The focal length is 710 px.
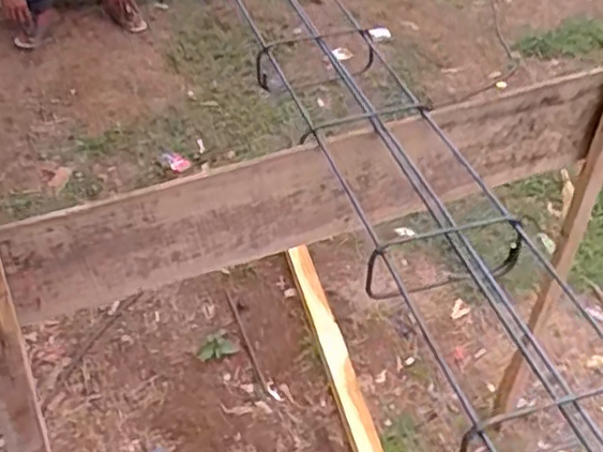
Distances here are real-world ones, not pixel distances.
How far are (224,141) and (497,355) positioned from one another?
1187mm

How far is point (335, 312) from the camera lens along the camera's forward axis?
1749mm

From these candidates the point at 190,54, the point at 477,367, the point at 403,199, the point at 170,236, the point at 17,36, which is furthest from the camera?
the point at 190,54

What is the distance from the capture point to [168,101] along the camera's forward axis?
8.367 ft

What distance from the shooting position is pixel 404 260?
1.914 m

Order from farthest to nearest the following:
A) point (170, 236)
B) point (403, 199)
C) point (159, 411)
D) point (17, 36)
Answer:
1. point (17, 36)
2. point (159, 411)
3. point (403, 199)
4. point (170, 236)

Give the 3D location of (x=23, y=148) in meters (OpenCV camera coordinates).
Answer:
(-0.923, -0.257, 2.323)

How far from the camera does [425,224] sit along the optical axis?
2.084 meters

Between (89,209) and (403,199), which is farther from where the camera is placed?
(403,199)

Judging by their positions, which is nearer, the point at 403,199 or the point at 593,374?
the point at 403,199

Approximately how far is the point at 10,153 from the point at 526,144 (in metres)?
1.821

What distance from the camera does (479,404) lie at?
1.608 metres

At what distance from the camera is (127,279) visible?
0.928 m

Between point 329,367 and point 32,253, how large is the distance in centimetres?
94.3

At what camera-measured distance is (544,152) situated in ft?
3.610

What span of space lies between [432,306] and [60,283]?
47.40 inches

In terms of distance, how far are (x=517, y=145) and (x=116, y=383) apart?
1064mm

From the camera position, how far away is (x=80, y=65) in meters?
2.607

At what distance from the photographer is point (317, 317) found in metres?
1.718

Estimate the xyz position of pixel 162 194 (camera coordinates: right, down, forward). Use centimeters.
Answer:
(-17.1, -3.9, 86.7)

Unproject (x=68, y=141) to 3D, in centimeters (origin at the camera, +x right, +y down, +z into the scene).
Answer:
(-80.1, -28.9, 240.9)

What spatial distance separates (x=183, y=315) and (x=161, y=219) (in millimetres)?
939

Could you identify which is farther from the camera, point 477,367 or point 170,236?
point 477,367
